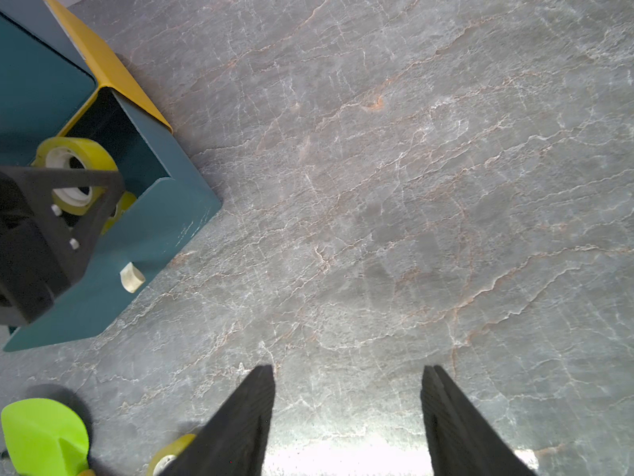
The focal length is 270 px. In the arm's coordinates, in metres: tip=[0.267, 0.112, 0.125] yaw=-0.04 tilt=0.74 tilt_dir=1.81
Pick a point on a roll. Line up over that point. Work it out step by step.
Roll: pixel (61, 152)
Where the gripper would land: (382, 341)
Gap right in the image ≈ -0.184 m
Gap up in the image ≈ 0.109 m
Image right, in the arm's axes = (cos(yaw), sin(yaw)) = (cos(-0.04), sin(-0.04)) = (0.999, -0.040)
Image up, in the arm's axes = (-sin(yaw), cos(yaw)) = (0.040, 0.999)
Move = gap right × image right + gap up × image up = -0.184 × (0.999, -0.040) + 0.109 × (0.040, 0.999) = (-0.179, 0.116) m
New position = tip + move = (0.267, 0.112) + (-0.179, 0.116) = (0.088, 0.228) m
Length of the move = √((-0.179)² + 0.116²) = 0.213 m
Lined up before the move (within 0.02 m)? 0.213 ≥ 0.02, so no
